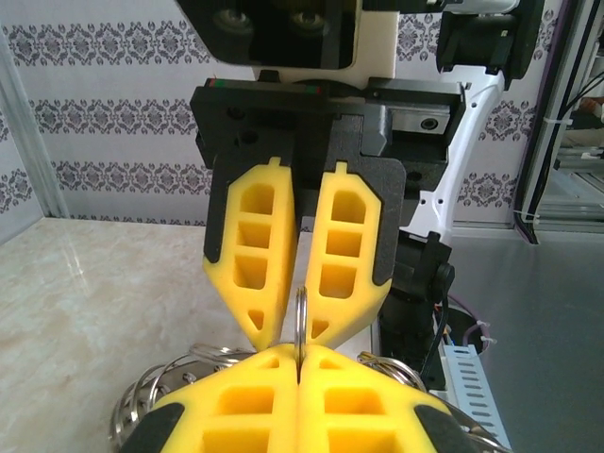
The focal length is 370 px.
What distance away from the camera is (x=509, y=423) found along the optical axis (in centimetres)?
37.7

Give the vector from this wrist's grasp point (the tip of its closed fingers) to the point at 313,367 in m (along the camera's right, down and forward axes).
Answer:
(0.003, -0.005, -0.015)

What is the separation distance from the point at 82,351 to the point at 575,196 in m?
0.999

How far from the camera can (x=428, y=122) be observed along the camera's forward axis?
13.6cm

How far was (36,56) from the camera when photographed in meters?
0.716

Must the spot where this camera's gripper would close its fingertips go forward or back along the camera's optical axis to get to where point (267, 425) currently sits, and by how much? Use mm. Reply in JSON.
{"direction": "back", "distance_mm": 34}

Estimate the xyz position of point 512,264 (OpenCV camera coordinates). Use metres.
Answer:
(0.363, 0.058, 0.616)

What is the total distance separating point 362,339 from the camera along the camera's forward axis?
1.579 ft

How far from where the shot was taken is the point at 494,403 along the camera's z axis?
1.300ft

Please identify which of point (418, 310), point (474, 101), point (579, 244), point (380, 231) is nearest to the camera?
point (380, 231)

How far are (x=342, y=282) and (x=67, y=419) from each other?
42.1 centimetres

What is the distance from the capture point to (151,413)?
2.46 inches

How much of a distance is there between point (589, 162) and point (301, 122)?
1168 mm

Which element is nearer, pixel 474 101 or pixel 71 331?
pixel 474 101

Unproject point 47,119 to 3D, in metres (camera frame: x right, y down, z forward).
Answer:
(-0.527, -0.234, 0.779)

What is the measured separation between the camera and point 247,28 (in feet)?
0.318

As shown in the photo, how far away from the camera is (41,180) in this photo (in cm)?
83.4

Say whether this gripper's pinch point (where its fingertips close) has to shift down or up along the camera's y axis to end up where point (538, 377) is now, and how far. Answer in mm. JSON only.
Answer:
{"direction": "down", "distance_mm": 136}

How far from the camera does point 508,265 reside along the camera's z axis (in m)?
0.613

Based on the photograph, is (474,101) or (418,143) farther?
(474,101)

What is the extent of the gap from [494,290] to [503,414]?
0.220m

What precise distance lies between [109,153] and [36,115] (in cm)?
17.0

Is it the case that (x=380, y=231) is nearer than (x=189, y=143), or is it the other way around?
(x=380, y=231)

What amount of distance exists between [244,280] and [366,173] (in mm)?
54

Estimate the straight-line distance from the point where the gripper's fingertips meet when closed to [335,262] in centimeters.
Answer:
3.3

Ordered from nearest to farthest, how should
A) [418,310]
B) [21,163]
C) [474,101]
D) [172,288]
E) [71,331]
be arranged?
[474,101] → [418,310] → [71,331] → [172,288] → [21,163]

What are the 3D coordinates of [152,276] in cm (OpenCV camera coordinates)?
(-23.7, 7.8, 61.3)
